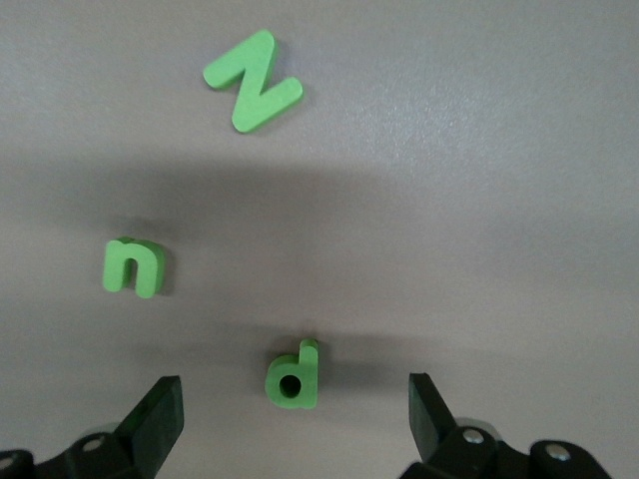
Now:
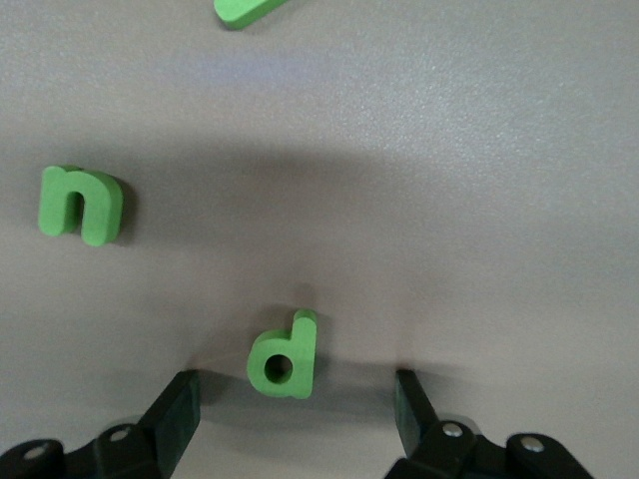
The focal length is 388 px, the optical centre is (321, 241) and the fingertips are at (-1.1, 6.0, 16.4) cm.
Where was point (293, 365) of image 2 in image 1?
[301, 383]
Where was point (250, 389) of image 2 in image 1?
[268, 405]
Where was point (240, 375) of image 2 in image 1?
[259, 393]
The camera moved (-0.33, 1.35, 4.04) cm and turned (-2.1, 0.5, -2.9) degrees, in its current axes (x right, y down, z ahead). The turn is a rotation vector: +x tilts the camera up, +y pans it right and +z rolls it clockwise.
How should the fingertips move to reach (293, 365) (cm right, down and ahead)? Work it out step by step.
In image 1: (301, 383)
Lens distortion: small
Corrected for the turn = (301, 383) rotated by (2.1, -0.5, 2.9) degrees = (291, 366)
Parallax in x = 291 - 293 = -2 px, too small to triangulate
Depth ~ 13.5 cm
Right of the camera = (x - centre x) * depth / focal length = (293 - 321) * 13.5 / 388 = -1.0 cm
Down from the camera = (y - centre y) * depth / focal length = (365 - 241) * 13.5 / 388 = 4.3 cm
From the fingertips = (right, down, depth) - fingertips = (-1.0, 4.3, 13.5) - (-1.1, 6.0, 16.4) = (0.1, -1.7, -2.9) cm
Between the fingers? no
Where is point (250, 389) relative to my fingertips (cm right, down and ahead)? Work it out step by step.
In image 1: (268, 405)
Lens distortion: small
Corrected for the turn = (268, 405) rotated by (2.1, -0.5, 2.9) degrees = (258, 386)
Parallax in x = 258 - 250 = 8 px, too small to triangulate
Depth ~ 14.7 cm
Right of the camera = (x - centre x) * depth / focal length = (250 - 321) * 14.7 / 388 = -2.7 cm
Down from the camera = (y - centre y) * depth / focal length = (389 - 241) * 14.7 / 388 = 5.6 cm
From the fingertips = (right, down, depth) - fingertips = (-2.7, 5.6, 14.7) - (-1.1, 6.0, 16.4) = (-1.6, -0.4, -1.7) cm
Between the fingers? yes
